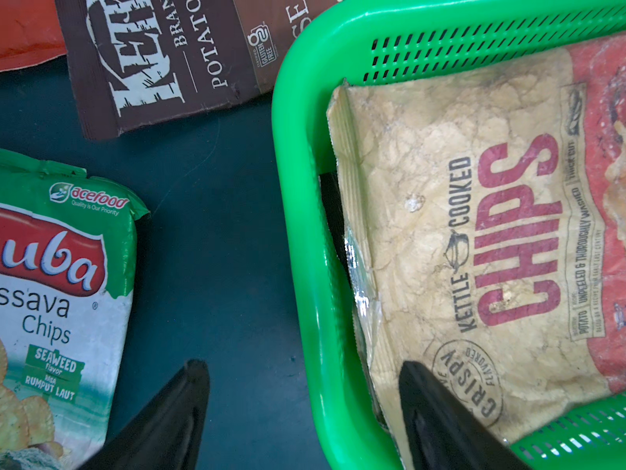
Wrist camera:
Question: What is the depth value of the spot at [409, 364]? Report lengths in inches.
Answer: 3.7 inches.

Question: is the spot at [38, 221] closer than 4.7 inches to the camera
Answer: No.

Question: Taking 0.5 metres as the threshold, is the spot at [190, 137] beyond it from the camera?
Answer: No.

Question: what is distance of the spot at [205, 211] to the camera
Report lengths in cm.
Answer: 22.5 centimetres.

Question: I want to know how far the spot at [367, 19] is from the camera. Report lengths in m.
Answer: 0.146 metres.

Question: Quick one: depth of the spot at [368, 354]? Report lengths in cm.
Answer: 15.7 centimetres.

